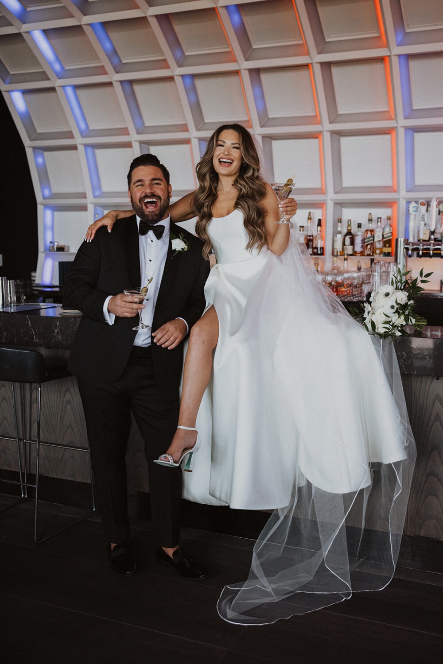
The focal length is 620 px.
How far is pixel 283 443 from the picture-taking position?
2604 millimetres

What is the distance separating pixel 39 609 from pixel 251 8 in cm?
507

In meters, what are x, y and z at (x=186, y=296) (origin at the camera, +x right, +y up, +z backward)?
(-0.16, 0.16, -2.80)

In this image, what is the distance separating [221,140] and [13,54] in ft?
15.6

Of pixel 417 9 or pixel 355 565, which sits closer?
pixel 355 565

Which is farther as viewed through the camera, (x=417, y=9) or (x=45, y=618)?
(x=417, y=9)

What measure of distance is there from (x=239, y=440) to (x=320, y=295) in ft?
2.56

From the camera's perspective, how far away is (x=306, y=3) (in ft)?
16.8

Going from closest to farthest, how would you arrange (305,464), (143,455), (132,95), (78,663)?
(78,663) → (305,464) → (143,455) → (132,95)

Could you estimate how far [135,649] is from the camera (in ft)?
7.20

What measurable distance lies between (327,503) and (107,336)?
3.82ft

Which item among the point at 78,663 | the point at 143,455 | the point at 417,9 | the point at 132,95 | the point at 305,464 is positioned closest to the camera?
the point at 78,663

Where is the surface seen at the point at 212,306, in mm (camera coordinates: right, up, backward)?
(-42, 115, -2830)

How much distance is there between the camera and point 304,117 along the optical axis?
5.91 m

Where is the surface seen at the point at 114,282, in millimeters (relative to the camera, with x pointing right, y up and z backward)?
(-472, 218, -2725)

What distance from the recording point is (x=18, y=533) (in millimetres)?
3166

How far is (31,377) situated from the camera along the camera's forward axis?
9.72 feet

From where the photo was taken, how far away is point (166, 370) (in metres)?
2.72

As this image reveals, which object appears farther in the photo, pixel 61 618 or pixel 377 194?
pixel 377 194

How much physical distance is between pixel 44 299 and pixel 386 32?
4.05 meters

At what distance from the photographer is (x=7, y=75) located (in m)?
6.76

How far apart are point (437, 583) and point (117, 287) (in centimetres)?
191

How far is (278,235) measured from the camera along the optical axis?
9.75 feet
